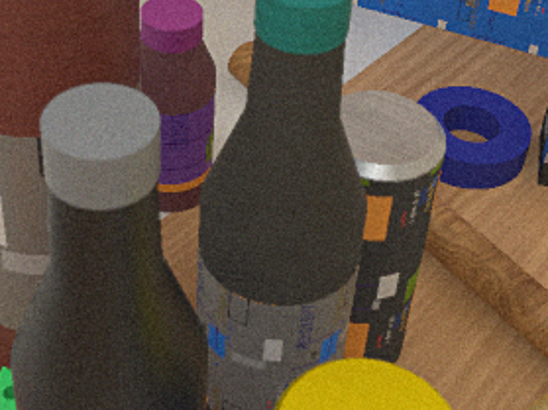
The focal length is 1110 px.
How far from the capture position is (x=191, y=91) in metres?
0.531

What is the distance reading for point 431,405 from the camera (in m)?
0.342

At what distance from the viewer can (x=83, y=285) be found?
0.303 m

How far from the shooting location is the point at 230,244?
38.1cm

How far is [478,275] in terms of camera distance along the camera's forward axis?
1.773 feet

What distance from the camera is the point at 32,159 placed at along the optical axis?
0.403 meters

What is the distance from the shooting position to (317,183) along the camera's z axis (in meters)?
0.368

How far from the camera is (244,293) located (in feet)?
1.291

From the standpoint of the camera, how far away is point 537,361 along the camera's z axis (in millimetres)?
530
